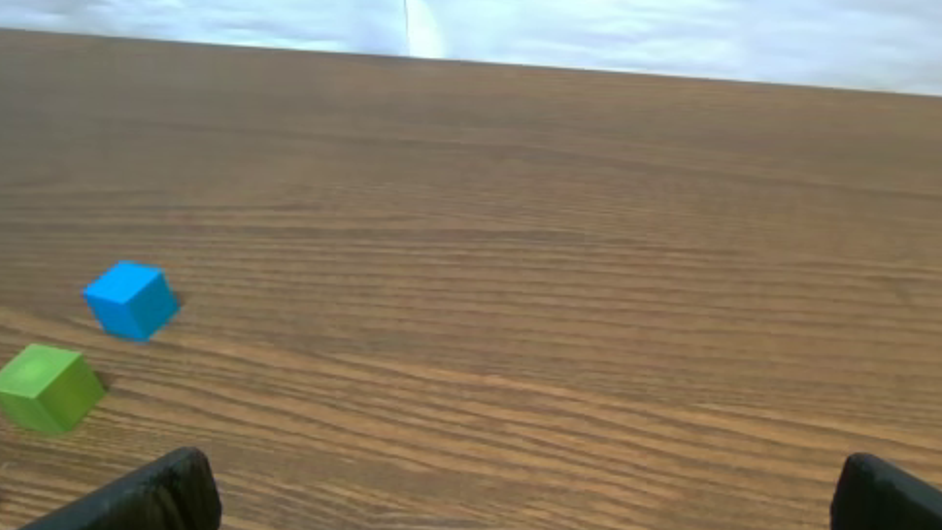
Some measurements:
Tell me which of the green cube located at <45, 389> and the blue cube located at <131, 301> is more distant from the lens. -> the blue cube
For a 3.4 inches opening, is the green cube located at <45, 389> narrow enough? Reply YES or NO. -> YES
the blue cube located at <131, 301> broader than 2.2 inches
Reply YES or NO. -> NO
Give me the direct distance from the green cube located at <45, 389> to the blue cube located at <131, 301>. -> about 2.2 inches
